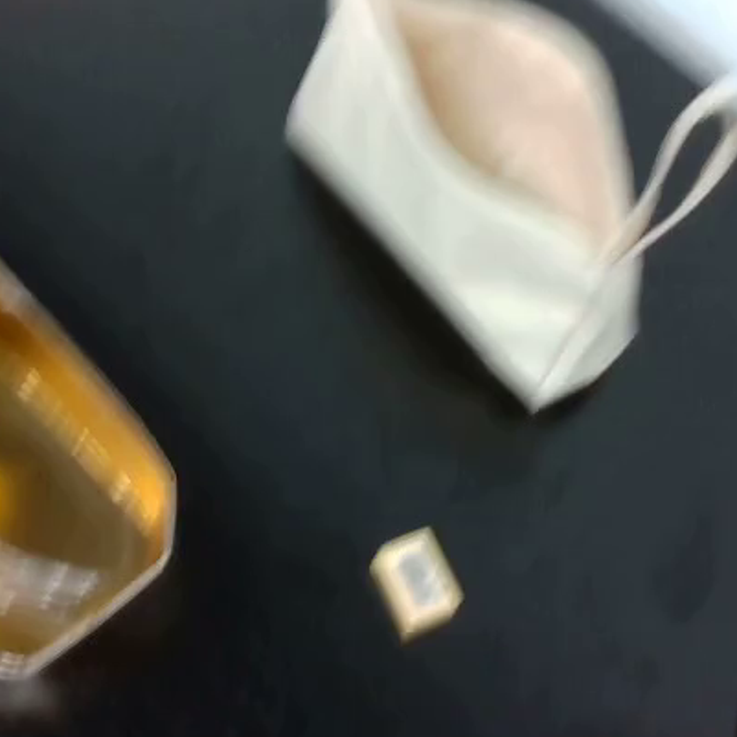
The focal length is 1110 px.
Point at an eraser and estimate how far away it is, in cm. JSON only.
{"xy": [418, 579], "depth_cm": 45.5}
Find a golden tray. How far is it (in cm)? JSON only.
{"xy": [81, 519], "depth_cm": 43.1}
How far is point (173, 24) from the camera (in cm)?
57.9
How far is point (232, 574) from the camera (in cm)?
44.3
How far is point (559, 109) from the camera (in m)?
0.484
